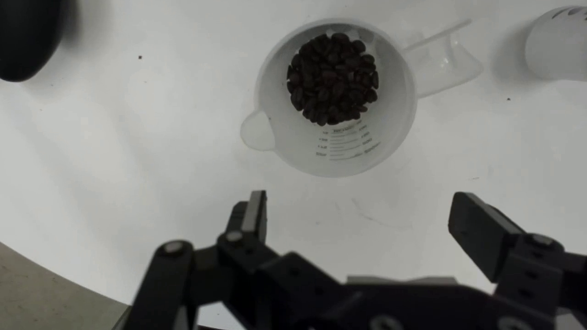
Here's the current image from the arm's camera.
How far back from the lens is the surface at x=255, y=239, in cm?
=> 11.6
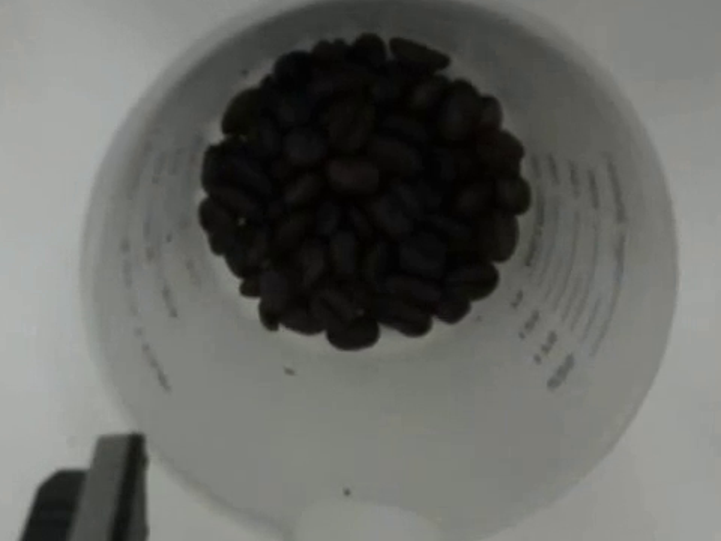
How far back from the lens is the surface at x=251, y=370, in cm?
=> 23.1
